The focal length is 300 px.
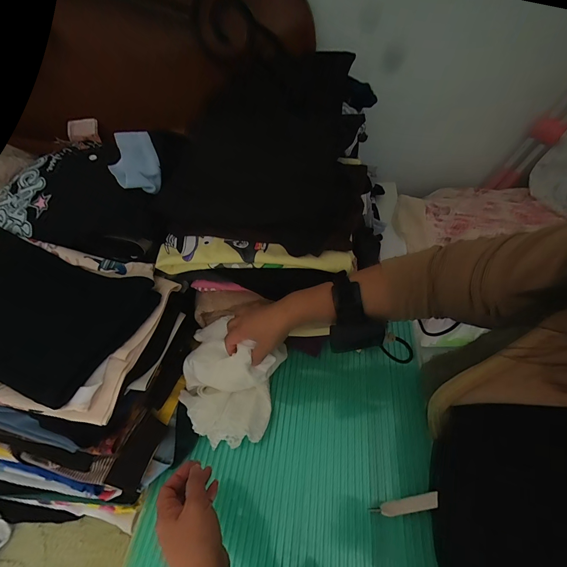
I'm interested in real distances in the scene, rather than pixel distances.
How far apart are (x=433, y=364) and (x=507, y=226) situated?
0.43m

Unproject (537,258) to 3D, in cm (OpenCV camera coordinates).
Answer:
(20.5, -2.1, 24.4)

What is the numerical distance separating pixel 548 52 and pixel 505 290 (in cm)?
59.8

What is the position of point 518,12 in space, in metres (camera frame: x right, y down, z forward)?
(0.292, -0.336, 0.374)

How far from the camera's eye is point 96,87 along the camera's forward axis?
661 mm

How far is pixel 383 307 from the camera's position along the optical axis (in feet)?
1.29

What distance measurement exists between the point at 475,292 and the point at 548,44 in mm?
553

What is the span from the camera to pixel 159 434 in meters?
0.47

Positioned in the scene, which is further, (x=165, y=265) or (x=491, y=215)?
(x=491, y=215)

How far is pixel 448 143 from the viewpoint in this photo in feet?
2.68

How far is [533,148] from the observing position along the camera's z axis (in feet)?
2.54

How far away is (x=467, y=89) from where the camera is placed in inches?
22.33

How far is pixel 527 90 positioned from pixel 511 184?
0.896 feet

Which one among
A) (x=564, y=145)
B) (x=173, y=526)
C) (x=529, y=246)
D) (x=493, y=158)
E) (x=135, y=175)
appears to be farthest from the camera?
(x=493, y=158)

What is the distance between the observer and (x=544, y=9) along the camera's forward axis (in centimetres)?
41.8

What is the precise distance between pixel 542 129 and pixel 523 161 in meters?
0.09

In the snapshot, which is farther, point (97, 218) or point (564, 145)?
point (564, 145)

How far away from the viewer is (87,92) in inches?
26.58

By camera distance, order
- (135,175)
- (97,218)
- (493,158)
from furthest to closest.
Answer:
(493,158) > (97,218) > (135,175)

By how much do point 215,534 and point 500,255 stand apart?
0.39 m

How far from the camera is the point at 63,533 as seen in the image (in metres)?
0.48

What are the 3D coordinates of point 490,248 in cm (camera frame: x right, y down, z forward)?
(20.5, -3.5, 30.0)

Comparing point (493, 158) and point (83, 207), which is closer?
point (83, 207)
